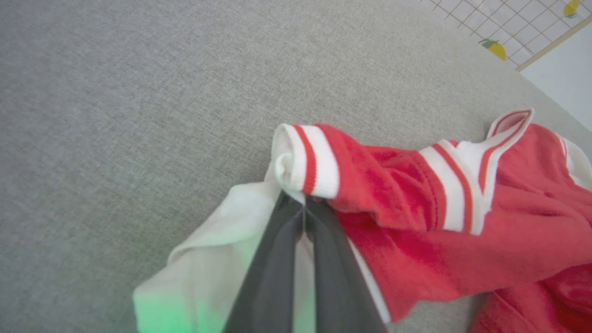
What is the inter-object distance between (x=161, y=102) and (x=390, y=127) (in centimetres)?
14.2

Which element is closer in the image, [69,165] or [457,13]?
[69,165]

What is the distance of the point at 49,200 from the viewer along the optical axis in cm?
9.3

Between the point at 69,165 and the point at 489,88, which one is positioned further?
the point at 489,88

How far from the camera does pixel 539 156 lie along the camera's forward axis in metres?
0.178

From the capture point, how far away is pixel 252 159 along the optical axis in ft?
0.395

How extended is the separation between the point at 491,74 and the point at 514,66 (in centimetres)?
70.7

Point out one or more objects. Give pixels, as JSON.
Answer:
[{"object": "striped cuff", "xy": [305, 160]}]

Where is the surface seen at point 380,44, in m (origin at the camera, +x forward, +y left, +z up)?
(0.194, -0.075, 0.099)

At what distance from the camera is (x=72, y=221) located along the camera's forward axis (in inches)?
3.64

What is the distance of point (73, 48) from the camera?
0.398ft

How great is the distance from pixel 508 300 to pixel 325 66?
183mm

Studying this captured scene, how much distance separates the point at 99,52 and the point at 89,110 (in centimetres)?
3.9

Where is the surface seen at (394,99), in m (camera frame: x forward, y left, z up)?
(0.167, -0.075, 0.043)

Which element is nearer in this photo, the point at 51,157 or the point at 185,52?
the point at 51,157

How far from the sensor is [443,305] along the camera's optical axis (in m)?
0.118

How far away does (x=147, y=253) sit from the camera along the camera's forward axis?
9.5 centimetres

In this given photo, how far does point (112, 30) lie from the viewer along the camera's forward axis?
13.2 centimetres
